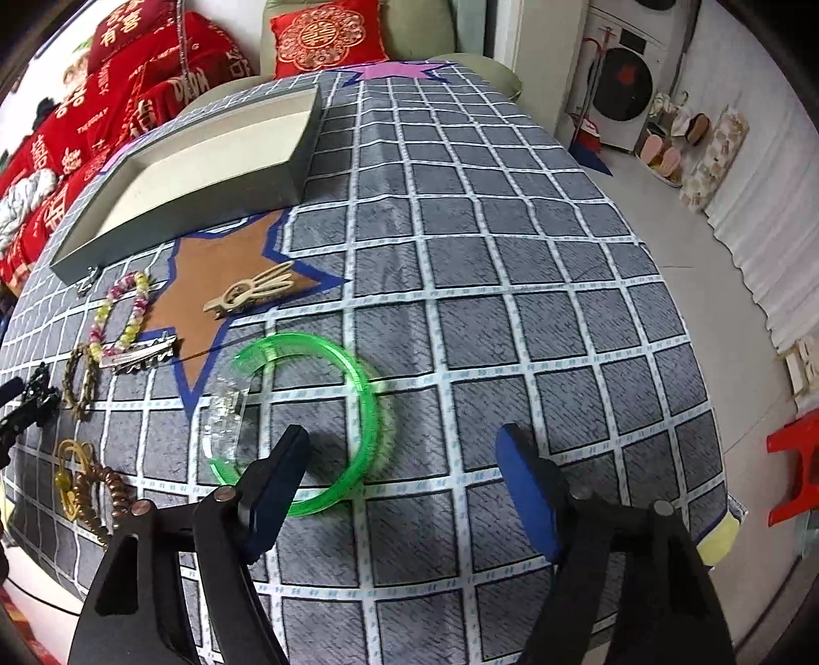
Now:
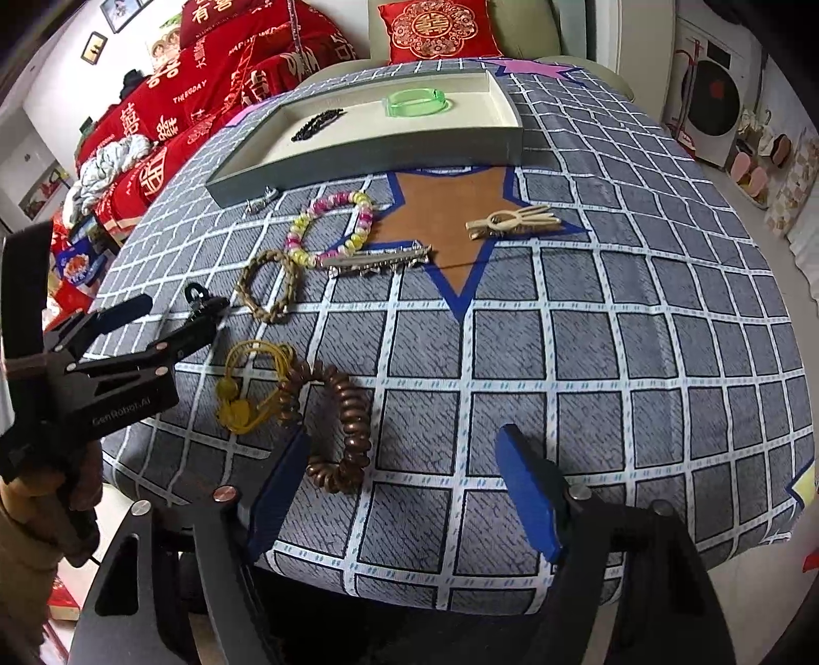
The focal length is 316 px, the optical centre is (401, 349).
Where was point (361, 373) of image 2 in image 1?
[128, 472]
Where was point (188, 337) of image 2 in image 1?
moved
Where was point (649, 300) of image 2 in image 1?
[418, 367]
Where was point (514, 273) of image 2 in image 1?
[244, 359]
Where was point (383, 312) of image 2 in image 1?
[140, 412]
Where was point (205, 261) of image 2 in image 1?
[52, 347]
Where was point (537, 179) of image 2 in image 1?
[307, 220]
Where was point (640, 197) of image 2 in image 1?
[450, 210]
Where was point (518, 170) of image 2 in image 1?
[294, 210]
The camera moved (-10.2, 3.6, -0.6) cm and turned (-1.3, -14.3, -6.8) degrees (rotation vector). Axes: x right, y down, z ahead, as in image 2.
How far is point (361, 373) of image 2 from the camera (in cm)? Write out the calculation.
Match in image 1: (128, 472)
Lens distortion: too large to triangulate
Estimated depth ≈ 15.4 cm
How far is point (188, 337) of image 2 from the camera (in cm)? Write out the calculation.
Match in image 1: it moved, so can't triangulate
Estimated depth ≈ 15.7 cm
